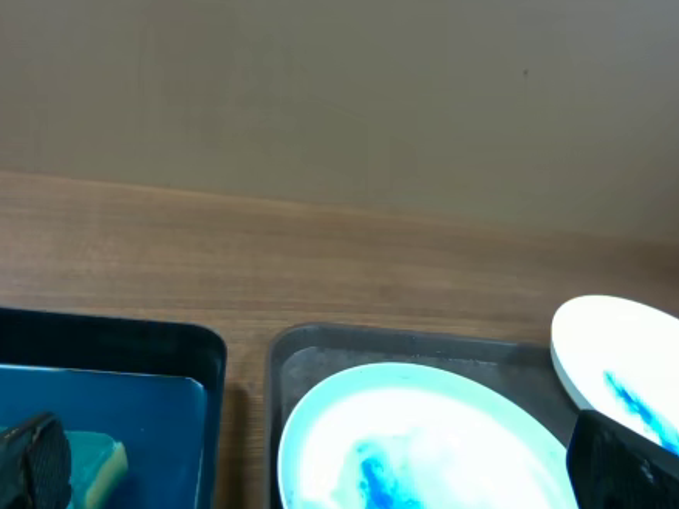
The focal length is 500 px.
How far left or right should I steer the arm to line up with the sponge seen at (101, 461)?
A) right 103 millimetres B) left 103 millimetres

B

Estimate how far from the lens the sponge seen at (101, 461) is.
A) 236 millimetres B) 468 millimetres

A

